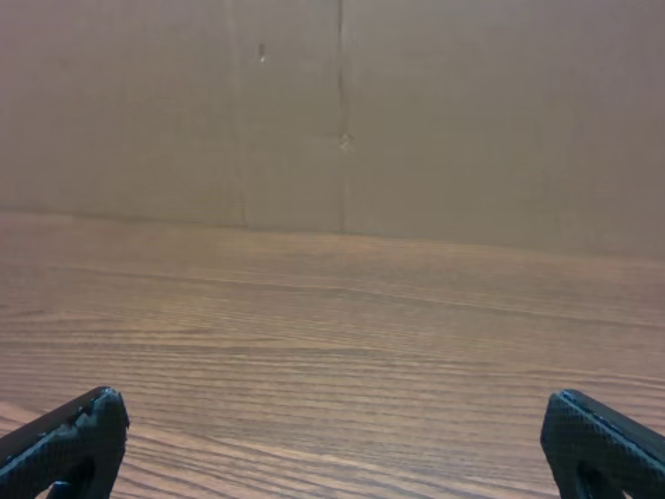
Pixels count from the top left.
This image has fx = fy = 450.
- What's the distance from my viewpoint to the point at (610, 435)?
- 0.073 metres
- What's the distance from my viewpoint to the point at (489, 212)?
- 0.591 metres
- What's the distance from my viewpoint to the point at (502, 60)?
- 0.509 metres
